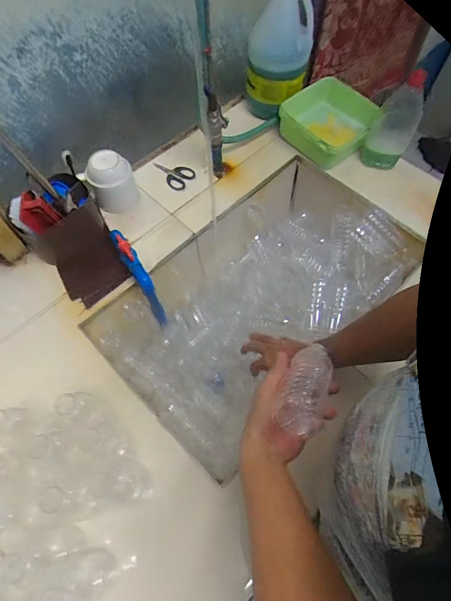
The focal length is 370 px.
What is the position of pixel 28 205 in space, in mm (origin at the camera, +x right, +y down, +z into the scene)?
(-355, -171, 664)

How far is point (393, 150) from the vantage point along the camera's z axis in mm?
944

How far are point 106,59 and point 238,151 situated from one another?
0.36m

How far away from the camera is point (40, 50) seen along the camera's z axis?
0.63 metres

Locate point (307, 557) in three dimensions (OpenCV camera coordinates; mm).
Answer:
(78, 245, 352)

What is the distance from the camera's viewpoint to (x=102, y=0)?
2.129ft

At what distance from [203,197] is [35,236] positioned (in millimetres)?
390

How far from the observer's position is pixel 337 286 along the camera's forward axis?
872 millimetres

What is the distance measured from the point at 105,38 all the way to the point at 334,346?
715 mm

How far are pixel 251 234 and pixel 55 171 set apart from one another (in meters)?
0.51

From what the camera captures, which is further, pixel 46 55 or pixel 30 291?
pixel 30 291

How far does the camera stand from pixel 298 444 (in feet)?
1.55

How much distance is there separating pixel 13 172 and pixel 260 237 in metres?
0.60

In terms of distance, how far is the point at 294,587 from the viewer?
0.33 metres

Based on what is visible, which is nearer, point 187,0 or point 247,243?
point 187,0

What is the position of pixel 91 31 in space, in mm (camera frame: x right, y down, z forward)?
(-245, -491, 673)

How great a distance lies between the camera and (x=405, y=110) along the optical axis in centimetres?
87.7

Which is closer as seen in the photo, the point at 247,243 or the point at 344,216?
the point at 344,216

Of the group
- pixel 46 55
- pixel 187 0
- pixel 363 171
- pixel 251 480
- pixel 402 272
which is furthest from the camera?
pixel 363 171

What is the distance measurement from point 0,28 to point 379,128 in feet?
2.62

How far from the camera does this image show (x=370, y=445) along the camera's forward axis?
36.7 cm

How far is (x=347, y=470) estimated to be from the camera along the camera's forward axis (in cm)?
39.0

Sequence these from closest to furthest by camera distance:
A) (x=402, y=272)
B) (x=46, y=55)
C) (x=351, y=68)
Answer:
(x=46, y=55) → (x=402, y=272) → (x=351, y=68)
